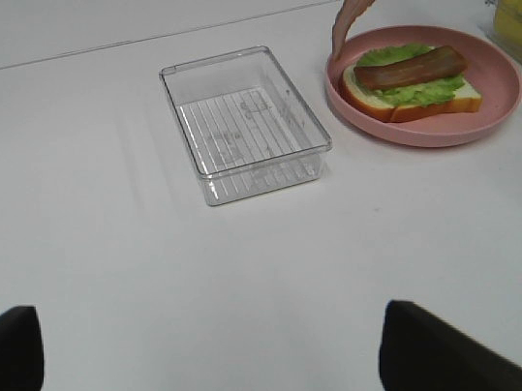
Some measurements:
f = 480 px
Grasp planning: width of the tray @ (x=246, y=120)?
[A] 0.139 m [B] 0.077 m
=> A
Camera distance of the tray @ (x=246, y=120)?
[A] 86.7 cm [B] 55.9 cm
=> B
